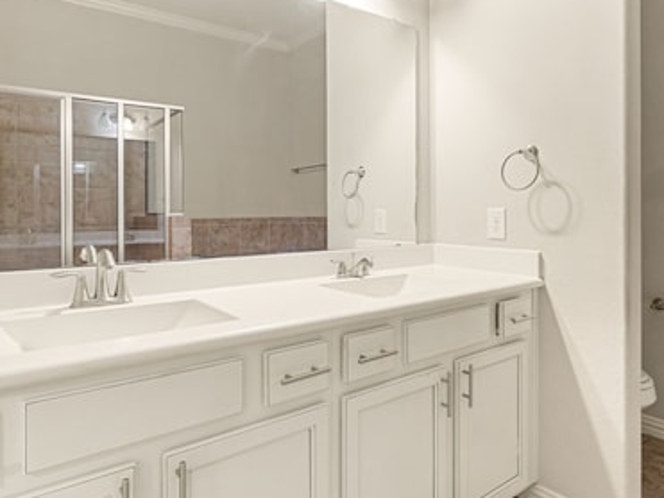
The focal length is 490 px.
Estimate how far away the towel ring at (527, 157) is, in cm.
183.7
